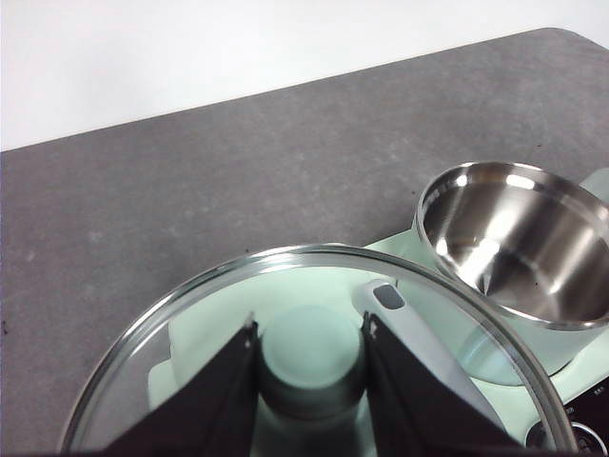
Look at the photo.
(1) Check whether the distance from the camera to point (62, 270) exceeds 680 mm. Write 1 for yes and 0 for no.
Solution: 0
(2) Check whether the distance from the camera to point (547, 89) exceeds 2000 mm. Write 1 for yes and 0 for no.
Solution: 0
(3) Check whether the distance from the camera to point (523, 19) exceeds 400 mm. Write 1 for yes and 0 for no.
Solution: 1
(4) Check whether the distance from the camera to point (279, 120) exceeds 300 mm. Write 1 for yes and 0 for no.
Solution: 1
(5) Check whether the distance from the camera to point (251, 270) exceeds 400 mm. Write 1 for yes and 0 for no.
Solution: 0
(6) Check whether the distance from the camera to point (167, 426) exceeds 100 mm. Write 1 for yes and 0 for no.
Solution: 0
